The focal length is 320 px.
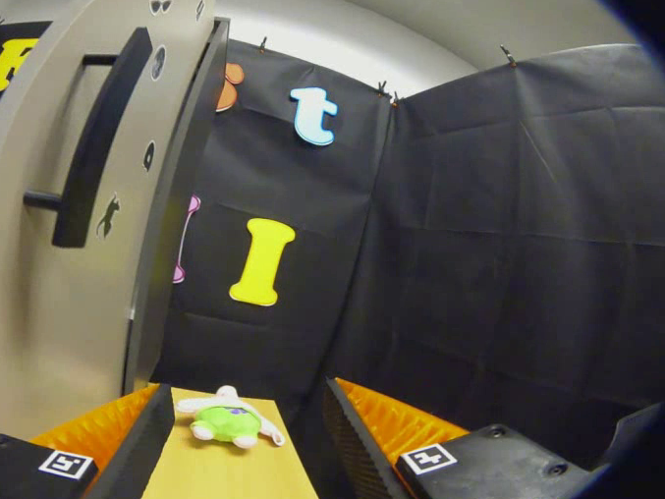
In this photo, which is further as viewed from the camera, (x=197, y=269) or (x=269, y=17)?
(x=269, y=17)

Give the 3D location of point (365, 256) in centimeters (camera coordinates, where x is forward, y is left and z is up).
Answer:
(108.8, -11.7, -2.9)

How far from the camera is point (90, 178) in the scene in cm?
11.0

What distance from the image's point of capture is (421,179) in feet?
3.202

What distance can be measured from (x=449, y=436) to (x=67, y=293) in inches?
9.29

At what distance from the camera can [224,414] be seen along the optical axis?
48.4cm

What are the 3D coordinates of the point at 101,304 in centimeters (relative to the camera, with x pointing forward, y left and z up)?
(23.2, 21.1, -6.2)

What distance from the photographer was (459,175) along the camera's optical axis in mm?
864

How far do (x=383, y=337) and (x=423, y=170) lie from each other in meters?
0.600

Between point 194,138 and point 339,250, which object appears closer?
point 194,138

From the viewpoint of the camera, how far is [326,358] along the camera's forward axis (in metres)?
1.049

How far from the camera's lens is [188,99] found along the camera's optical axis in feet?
1.272

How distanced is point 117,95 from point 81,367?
0.813 feet

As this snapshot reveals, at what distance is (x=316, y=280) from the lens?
1.028 m

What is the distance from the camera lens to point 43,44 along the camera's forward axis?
0.220ft

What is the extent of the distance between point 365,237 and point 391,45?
1439mm

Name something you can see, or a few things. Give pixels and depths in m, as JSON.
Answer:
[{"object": "green plush toy", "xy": [227, 419], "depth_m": 0.477}, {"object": "door handle", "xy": [95, 145], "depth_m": 0.106}]

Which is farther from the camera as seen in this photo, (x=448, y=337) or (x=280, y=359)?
(x=280, y=359)
